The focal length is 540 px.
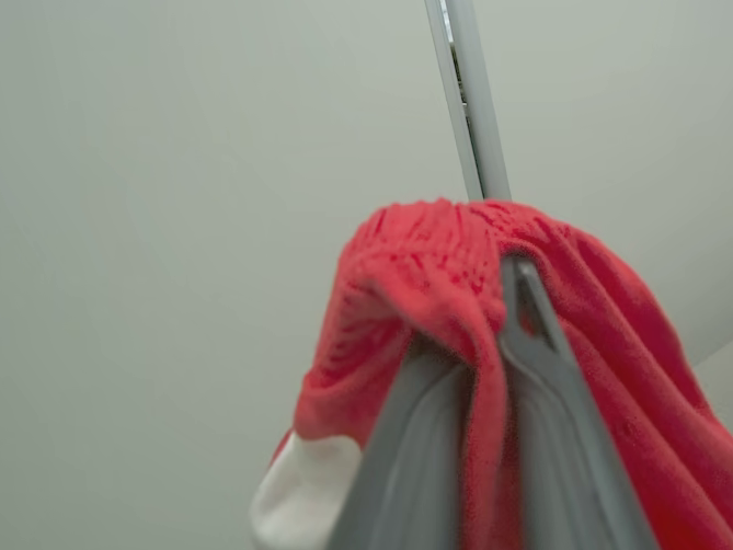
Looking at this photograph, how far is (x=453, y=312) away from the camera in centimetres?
7.9

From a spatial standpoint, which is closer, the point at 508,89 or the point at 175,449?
the point at 175,449

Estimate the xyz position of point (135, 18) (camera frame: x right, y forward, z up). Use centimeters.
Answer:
(-22.9, 58.4, 25.9)

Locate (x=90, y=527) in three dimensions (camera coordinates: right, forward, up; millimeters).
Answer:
(-266, 620, -249)

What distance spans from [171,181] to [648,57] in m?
0.797

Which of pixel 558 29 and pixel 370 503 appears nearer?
pixel 370 503

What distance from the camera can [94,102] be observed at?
581 mm

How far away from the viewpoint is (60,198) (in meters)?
0.582

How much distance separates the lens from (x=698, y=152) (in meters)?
0.945

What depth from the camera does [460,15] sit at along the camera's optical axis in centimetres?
71.9

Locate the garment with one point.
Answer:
(610,380)

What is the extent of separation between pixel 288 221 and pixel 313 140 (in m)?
0.102

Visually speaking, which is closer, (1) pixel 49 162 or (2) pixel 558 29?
(1) pixel 49 162

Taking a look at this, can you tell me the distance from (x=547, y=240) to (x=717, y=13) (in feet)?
3.874

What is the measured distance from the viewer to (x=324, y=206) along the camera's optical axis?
2.246 ft

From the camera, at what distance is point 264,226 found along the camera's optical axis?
0.658 meters

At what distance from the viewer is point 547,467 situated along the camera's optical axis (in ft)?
0.206

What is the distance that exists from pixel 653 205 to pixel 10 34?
0.927 metres
